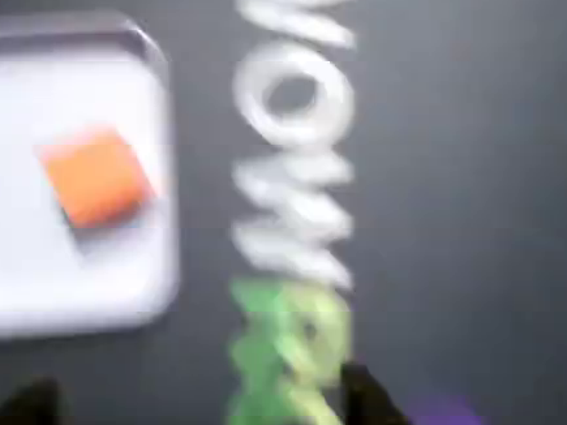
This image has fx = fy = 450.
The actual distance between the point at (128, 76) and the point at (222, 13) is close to 6 centimetres.
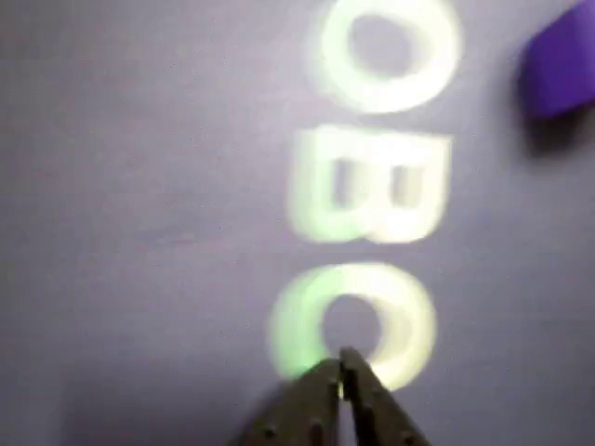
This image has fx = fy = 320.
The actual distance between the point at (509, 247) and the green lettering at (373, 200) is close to 6 centimetres.
